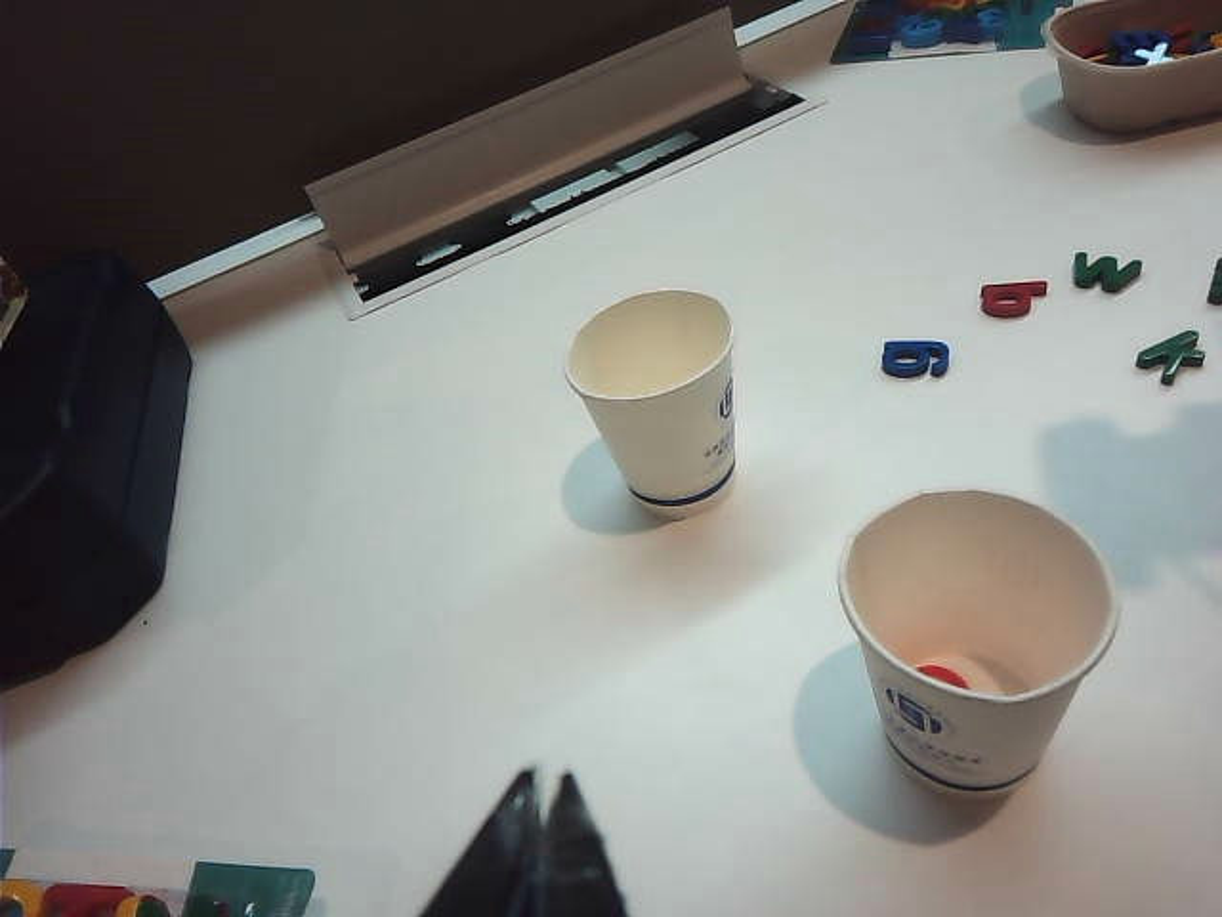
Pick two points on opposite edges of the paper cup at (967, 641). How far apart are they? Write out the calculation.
True size ≈ 7.0 cm
Edge pixels: (867, 675), (1111, 594)
Apparent size = √((1111 − 867)² + (675 − 594)²) = 257 px
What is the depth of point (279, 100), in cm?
63.2
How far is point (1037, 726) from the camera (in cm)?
24.4
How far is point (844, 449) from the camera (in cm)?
40.8
